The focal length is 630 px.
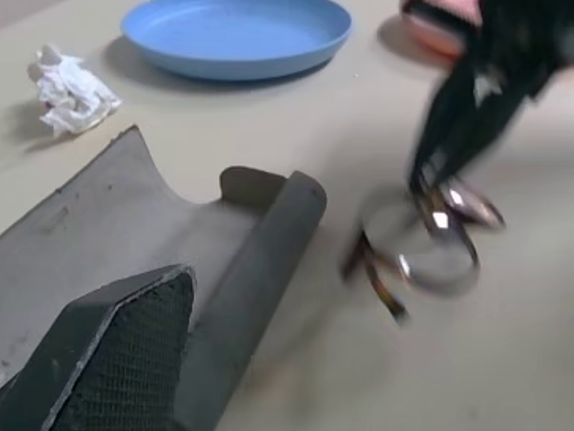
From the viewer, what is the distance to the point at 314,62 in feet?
1.61

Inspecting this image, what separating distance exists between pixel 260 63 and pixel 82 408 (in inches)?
16.58

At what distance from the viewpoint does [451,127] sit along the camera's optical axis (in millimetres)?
253

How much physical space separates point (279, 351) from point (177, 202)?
0.12m

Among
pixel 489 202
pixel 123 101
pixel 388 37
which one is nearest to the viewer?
pixel 489 202

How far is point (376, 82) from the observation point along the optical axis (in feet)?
1.60

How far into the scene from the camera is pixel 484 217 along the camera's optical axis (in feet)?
1.07

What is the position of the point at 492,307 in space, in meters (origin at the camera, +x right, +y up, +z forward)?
(0.092, -0.041, 0.271)

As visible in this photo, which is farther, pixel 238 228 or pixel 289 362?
pixel 238 228

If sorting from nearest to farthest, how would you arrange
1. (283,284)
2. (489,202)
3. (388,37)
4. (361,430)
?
(361,430), (283,284), (489,202), (388,37)

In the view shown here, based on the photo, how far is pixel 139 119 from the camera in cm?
44.4

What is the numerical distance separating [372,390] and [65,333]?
18.2 centimetres

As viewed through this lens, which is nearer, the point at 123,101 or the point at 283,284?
the point at 283,284

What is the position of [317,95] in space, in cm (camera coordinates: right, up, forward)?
(2.4, 8.9, 46.9)

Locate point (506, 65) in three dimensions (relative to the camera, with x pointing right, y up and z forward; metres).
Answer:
(0.089, 0.061, 0.247)

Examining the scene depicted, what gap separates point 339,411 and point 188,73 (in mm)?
323

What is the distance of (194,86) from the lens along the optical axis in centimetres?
48.8

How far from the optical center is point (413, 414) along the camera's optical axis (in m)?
0.23

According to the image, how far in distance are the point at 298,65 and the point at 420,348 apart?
288 millimetres

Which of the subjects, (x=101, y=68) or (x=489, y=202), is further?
(x=101, y=68)

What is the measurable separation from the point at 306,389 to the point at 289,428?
19 mm

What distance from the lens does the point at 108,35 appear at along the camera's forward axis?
590mm

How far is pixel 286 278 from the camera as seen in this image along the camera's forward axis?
27.9cm
